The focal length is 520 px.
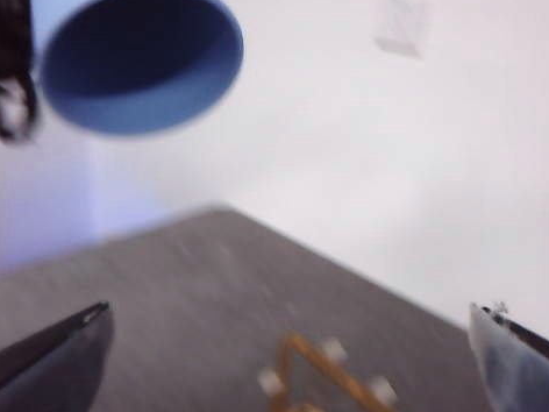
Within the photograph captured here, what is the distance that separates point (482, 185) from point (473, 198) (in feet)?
0.090

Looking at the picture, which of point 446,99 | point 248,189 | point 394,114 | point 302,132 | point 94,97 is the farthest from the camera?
point 248,189

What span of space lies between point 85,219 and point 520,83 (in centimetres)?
112.9

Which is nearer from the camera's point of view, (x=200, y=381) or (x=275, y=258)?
(x=200, y=381)

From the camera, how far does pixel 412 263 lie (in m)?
0.977

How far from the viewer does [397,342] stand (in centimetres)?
86.9

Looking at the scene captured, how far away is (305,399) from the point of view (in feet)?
2.455

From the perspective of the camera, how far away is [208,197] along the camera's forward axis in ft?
4.364

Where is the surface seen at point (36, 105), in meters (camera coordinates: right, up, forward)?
(-0.142, 0.060, 0.325)

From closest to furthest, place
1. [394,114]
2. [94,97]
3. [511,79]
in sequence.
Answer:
[94,97] < [511,79] < [394,114]

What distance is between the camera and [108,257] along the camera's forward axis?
1.029 meters

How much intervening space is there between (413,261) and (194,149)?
614 mm

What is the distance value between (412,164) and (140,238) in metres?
0.570

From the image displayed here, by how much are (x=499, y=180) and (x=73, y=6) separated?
751 mm

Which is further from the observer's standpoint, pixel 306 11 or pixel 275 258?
pixel 275 258

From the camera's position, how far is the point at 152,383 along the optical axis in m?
0.758

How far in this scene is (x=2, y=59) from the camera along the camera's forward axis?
28.8 centimetres

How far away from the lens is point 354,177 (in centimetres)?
100.9

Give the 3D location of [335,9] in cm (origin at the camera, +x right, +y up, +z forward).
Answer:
(10.7, 34.2, 92.0)

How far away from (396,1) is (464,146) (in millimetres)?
256

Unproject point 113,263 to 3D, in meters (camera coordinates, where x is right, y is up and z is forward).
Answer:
(-0.304, -0.109, 1.010)

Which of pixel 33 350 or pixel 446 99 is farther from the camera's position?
pixel 446 99

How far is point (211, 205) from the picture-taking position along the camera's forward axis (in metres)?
1.267
